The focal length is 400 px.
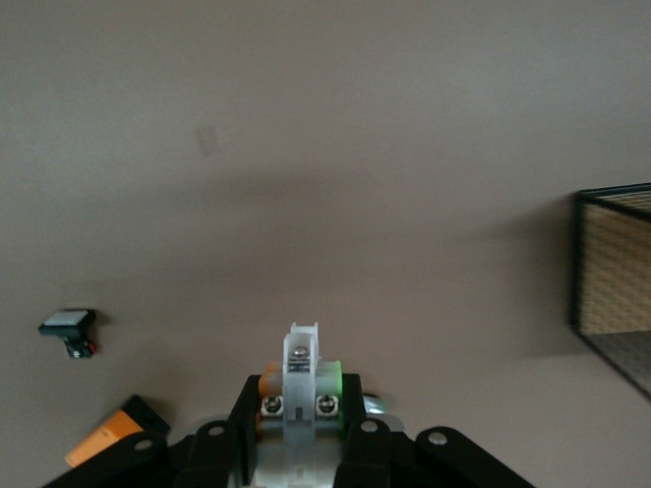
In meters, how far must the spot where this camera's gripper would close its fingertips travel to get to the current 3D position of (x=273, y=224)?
0.28

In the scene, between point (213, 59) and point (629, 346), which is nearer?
point (213, 59)

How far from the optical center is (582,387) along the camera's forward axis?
0.47 meters

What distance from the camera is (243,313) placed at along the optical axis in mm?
466

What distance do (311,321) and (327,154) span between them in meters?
0.19

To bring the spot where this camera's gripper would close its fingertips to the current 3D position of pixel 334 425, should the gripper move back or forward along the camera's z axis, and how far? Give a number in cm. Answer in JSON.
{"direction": "back", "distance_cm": 3.3}

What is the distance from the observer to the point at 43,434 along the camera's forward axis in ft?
1.79

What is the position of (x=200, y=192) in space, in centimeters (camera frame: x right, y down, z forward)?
(-13.8, -6.0, 42.5)

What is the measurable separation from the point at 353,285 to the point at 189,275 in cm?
18.9

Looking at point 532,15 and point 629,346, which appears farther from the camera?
point 629,346

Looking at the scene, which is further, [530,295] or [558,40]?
[530,295]

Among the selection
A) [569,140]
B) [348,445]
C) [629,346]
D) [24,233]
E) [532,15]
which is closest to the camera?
[348,445]

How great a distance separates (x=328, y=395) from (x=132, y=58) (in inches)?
15.69

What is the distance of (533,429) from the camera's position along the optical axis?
19.16 inches

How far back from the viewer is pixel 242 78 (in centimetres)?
38.7

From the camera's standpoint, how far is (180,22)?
1.233ft

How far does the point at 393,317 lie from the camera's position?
45.4 centimetres

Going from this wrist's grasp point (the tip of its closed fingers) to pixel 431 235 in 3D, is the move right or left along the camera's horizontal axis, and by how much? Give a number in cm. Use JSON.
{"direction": "right", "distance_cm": 12.1}

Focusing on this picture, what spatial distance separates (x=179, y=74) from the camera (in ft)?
1.28

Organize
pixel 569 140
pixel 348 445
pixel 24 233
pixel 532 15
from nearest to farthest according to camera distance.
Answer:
pixel 348 445, pixel 532 15, pixel 569 140, pixel 24 233

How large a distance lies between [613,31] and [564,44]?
0.138 ft

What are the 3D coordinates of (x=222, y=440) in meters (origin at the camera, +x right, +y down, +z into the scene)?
(-0.030, 0.055, 0.111)

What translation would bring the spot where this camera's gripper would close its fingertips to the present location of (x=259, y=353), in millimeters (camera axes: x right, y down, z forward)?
(-74, 66, 317)

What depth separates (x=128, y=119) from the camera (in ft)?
1.33

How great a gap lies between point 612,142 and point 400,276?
9.67 inches

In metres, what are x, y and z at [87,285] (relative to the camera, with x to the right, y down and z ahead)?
(-0.289, 0.044, 0.470)

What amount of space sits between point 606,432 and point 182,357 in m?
0.53
